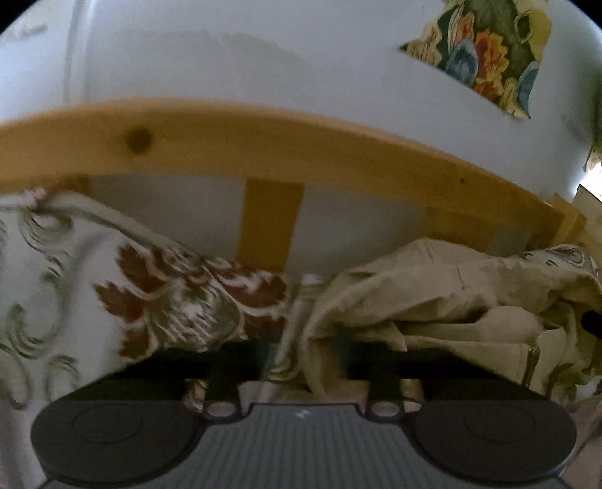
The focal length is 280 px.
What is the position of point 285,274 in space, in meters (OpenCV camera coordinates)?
(-0.016, 0.014, 0.259)

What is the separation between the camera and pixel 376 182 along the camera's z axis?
8.84 inches

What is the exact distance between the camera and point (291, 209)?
233mm

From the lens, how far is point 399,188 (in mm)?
232

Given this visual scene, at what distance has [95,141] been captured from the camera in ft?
0.50

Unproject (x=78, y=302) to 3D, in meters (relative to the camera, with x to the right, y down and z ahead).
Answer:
(-0.161, 0.030, 0.151)

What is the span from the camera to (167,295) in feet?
0.66

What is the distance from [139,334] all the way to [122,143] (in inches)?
5.56

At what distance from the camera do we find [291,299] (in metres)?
0.24

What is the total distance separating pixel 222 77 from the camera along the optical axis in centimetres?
19.9

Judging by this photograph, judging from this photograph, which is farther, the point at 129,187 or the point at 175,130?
the point at 129,187

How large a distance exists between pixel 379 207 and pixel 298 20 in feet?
0.63

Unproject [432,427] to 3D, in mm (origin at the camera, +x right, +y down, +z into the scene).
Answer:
(29, 37, 49)

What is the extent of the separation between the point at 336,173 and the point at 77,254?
0.698 feet

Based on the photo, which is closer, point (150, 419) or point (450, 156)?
point (150, 419)

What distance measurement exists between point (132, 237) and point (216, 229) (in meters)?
0.07

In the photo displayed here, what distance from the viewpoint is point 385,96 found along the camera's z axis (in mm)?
235

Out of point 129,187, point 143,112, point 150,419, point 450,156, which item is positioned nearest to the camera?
point 150,419

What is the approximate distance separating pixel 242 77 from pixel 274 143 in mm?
83

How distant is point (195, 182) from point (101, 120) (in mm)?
95

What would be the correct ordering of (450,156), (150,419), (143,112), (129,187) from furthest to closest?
(450,156) > (129,187) > (143,112) > (150,419)

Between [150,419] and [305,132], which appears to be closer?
[150,419]

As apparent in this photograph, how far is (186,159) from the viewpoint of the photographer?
0.596ft
